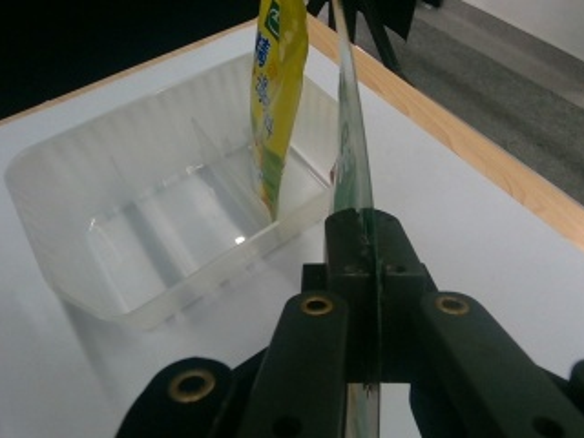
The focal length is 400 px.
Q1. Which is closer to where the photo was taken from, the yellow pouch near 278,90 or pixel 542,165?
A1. The yellow pouch near 278,90

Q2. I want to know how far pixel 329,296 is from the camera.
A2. 7.4 centimetres

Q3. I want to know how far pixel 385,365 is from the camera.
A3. 7.8 centimetres

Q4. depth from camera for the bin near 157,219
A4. 37.6 centimetres

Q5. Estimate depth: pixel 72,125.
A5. 46.0 centimetres

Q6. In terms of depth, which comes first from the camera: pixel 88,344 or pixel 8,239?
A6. Pixel 88,344

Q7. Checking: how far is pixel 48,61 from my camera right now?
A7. 117.3 centimetres

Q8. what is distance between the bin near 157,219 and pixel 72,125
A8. 18.1 centimetres

